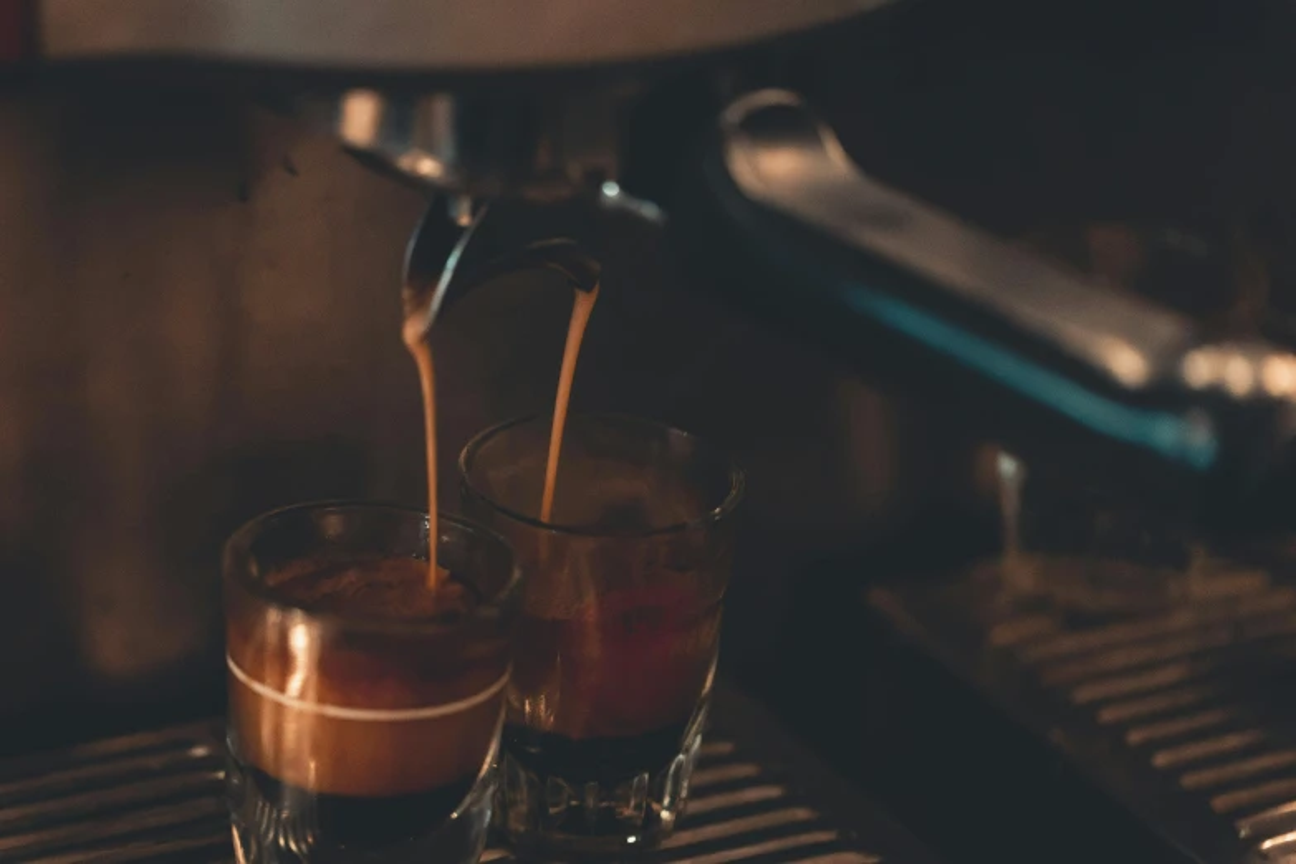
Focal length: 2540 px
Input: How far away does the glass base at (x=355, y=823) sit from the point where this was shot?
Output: 41.6 cm
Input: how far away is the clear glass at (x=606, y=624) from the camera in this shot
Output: 44.1 cm
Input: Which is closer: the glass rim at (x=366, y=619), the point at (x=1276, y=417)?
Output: The point at (x=1276, y=417)
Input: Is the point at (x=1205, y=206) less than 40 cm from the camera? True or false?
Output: False
